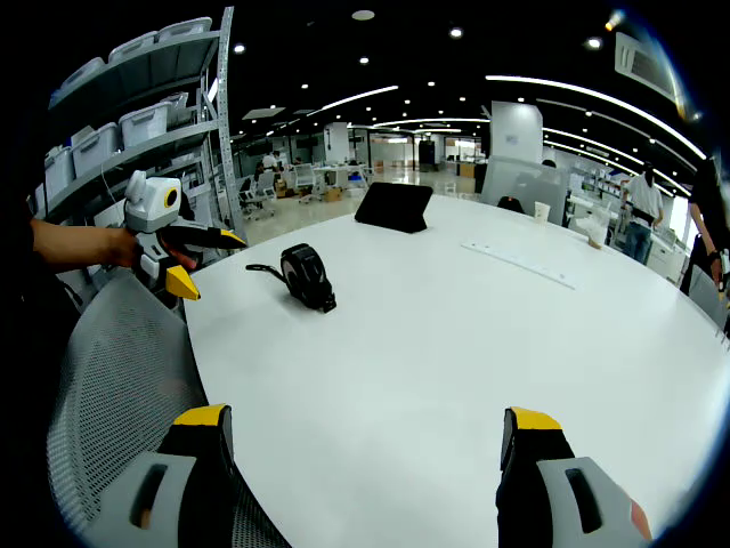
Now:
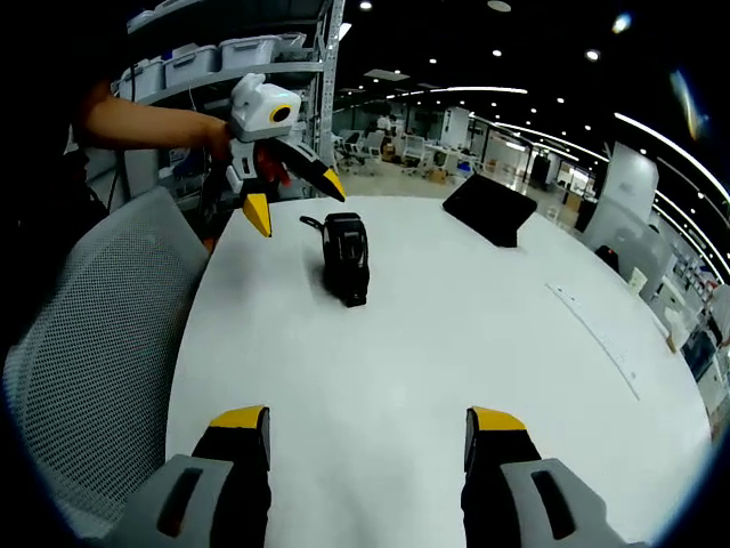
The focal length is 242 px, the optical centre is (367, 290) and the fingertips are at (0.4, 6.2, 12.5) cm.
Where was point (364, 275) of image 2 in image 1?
[327, 286]
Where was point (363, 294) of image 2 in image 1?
[332, 299]
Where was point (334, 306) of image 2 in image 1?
[314, 317]
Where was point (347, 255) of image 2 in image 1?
[312, 274]
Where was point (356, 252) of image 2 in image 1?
[318, 269]
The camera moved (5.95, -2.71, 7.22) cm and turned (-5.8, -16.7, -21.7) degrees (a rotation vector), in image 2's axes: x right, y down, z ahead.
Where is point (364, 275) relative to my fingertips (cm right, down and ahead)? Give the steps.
In image 1: (327, 286)
Lens distortion: small
With the camera's turn undone = (327, 286) rotated by (5.8, 16.7, 21.7) degrees = (405, 261)
Disparity in x = 405 − 364 = 41 px
Pixels from centre = 405 − 367 = 38 px
Depth = (focal length × move right − pixels from centre × move ahead) ÷ disparity = (242 × 5.95 − 38 × 7.22) ÷ 41 = (1439.9 − 274.36) ÷ 41 = 1165.54 ÷ 41 = 28.4 cm
Right of the camera = (x − centre x) × depth ÷ focal length = (364 − 367) × 28.4 ÷ 242 = -0.4 cm
Down from the camera = (y − centre y) × depth ÷ focal length = (275 − 290) × 28.4 ÷ 242 = -1.8 cm
From the fingertips = (right, down, depth) − fingertips = (-0.4, -1.8, 28.4) − (0.4, 6.2, 12.5) = (-0.8, -8.0, 15.9) cm
Between the fingers? no
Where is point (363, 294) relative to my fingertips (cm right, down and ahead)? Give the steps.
In image 1: (332, 299)
Lens distortion: small
With the camera's turn undone = (332, 299) rotated by (5.8, 16.7, 21.7) degrees = (405, 275)
Disparity in x = 405 − 363 = 42 px
Pixels from centre = 405 − 367 = 38 px
Depth = (focal length × move right − pixels from centre × move ahead) ÷ disparity = (242 × 5.95 − 38 × 7.22) ÷ 42 = (1439.9 − 274.36) ÷ 42 = 1165.54 ÷ 42 = 27.8 cm
Right of the camera = (x − centre x) × depth ÷ focal length = (363 − 367) × 27.8 ÷ 242 = -0.5 cm
Down from the camera = (y − centre y) × depth ÷ focal length = (294 − 290) × 27.8 ÷ 242 = 0.5 cm
From the fingertips = (right, down, depth) − fingertips = (-0.5, 0.5, 27.8) − (0.4, 6.2, 12.5) = (-0.9, -5.7, 15.3) cm
Between the fingers? no
